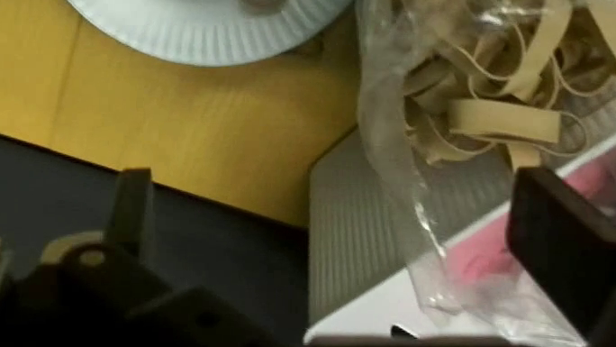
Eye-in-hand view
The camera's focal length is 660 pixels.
(1) For this image, determine the depth of the surface at column 98, row 74.
Solution: 48.1 centimetres
(2) I need to know: is the surface at column 595, row 27 nearer the camera than the surface at column 341, row 90 is?
Solution: yes
(3) Report the depth value at the surface at column 502, row 114.
Solution: 29.7 centimetres
(4) So how far away from us is the surface at column 360, row 177 in this picture?
Solution: 46.9 centimetres
